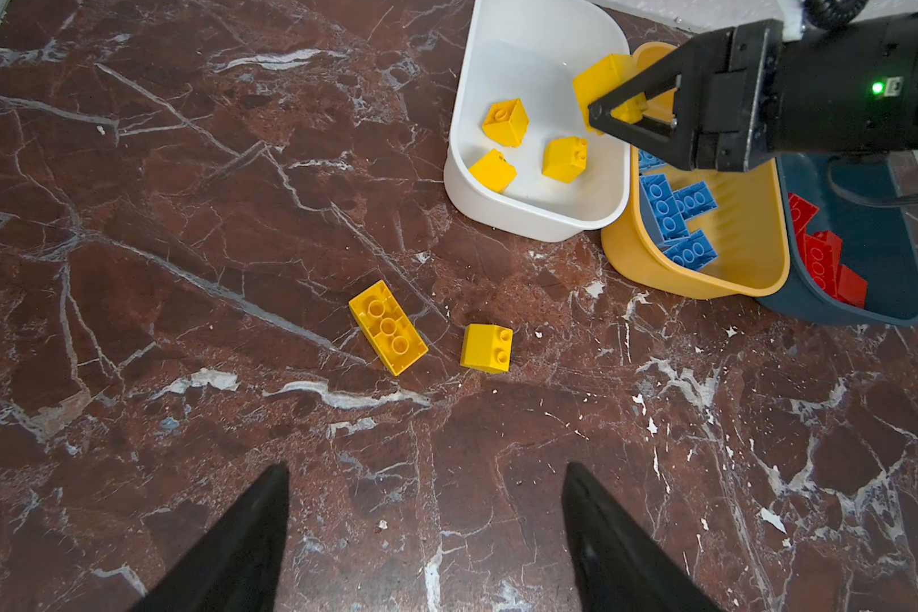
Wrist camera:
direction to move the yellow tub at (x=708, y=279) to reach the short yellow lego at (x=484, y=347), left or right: left
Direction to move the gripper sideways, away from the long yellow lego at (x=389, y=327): right.
